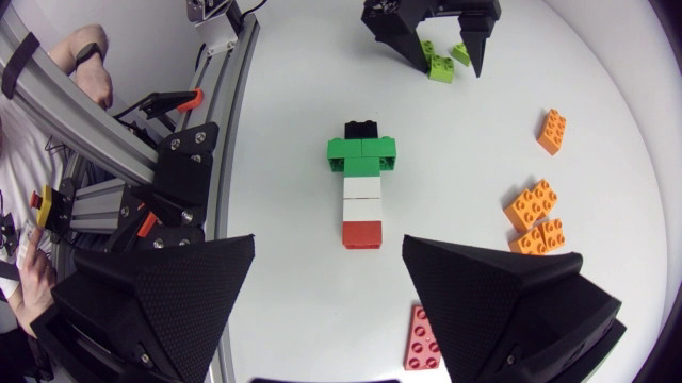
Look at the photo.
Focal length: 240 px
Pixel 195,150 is 4.6 cm above the table.
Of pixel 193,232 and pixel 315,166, pixel 193,232 is higher.
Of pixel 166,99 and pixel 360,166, pixel 360,166 is lower.
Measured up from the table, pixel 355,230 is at 3.2 cm.
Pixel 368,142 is 3.2 cm above the table.
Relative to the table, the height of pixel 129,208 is 4.5 cm.
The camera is 22.4 cm above the table.
